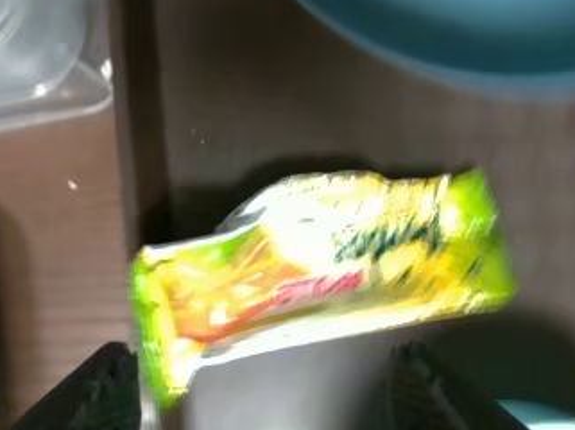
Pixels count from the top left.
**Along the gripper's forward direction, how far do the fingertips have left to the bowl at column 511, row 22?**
12.9 cm

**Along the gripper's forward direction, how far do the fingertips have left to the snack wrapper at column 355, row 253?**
9.8 cm

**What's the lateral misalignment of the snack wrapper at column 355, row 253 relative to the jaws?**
right 3.4 cm

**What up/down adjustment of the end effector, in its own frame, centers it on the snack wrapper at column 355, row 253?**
down 4.5 cm

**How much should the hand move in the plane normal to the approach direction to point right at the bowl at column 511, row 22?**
right 8.7 cm; up 2.9 cm

